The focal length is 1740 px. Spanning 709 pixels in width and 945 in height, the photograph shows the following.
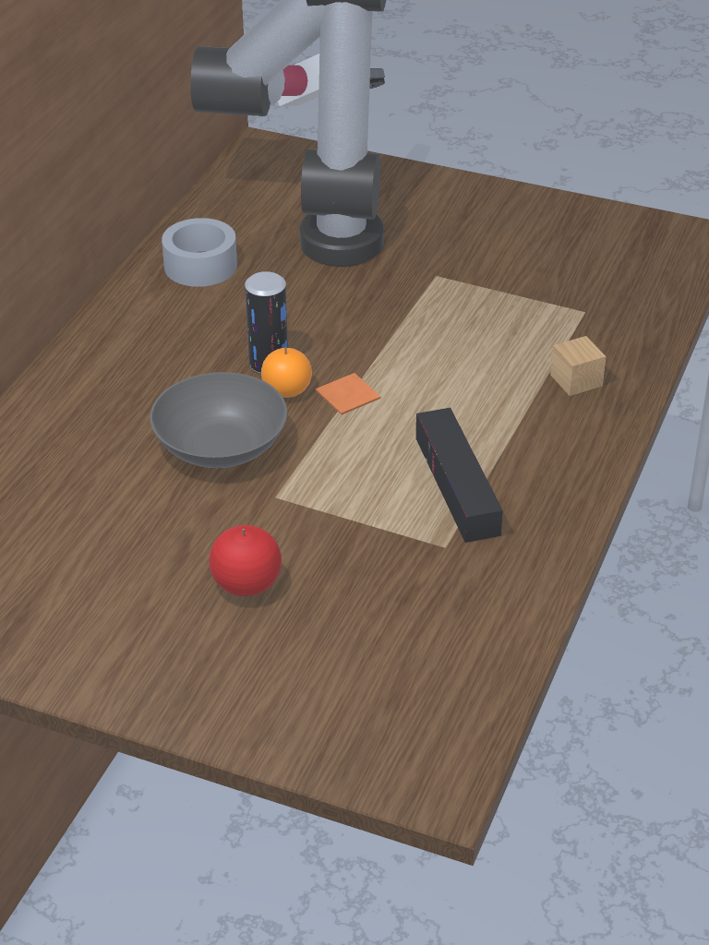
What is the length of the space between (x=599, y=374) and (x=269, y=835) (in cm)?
101.8

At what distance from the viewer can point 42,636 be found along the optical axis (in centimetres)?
194.6

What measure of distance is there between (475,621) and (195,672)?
32.1cm

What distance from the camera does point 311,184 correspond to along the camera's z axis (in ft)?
8.02

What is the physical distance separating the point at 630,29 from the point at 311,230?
279.7 centimetres

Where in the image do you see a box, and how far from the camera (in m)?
(459, 475), 2.088 m

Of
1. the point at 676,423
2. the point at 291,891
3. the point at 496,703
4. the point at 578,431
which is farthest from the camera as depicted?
the point at 676,423

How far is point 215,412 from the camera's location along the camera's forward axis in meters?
2.23

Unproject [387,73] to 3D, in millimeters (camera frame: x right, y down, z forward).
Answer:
(91, -1108, 4818)

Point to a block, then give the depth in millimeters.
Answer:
(578, 365), 2246 millimeters

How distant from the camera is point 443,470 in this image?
209.8 centimetres

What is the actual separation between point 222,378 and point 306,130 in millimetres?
2472

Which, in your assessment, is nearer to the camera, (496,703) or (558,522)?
(496,703)

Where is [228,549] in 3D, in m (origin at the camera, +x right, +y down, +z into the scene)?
(-0.142, 0.087, 1.949)

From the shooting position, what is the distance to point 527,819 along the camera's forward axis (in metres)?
2.85

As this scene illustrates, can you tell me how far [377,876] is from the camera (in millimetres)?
2764

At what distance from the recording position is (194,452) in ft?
7.16

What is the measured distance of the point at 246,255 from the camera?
2532 millimetres

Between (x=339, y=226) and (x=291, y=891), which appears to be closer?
(x=339, y=226)
